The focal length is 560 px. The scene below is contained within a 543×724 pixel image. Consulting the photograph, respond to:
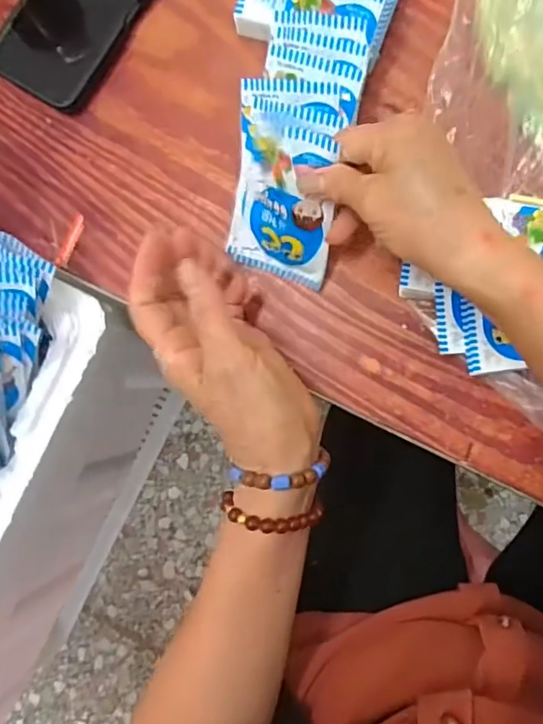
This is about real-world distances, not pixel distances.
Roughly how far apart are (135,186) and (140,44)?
0.108 meters

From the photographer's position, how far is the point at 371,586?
18.03 inches

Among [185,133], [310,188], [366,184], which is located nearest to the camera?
[366,184]

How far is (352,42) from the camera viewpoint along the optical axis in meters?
0.354

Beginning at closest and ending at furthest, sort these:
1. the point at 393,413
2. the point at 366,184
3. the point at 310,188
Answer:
the point at 366,184, the point at 310,188, the point at 393,413

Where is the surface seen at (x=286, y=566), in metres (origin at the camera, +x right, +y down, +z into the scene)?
(0.009, 0.118, 0.325)

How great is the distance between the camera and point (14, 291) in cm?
37.0

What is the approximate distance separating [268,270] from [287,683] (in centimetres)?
28.7

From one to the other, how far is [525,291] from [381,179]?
96 millimetres

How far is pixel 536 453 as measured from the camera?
359mm

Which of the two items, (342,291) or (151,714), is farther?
(342,291)

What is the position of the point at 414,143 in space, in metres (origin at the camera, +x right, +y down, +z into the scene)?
(0.074, -0.113, 0.281)

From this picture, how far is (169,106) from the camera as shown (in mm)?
418

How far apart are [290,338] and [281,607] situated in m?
0.172

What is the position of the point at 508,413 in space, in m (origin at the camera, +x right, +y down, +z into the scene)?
(0.160, 0.034, 0.363)

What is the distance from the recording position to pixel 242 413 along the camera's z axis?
0.952 feet

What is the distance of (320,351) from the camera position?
388mm

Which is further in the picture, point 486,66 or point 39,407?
point 39,407

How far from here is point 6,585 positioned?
17.46 inches

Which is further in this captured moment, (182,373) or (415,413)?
(415,413)

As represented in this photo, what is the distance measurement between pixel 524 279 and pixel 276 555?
20.0 centimetres

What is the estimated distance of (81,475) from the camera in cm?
50.0

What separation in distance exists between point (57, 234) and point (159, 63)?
14.7 centimetres
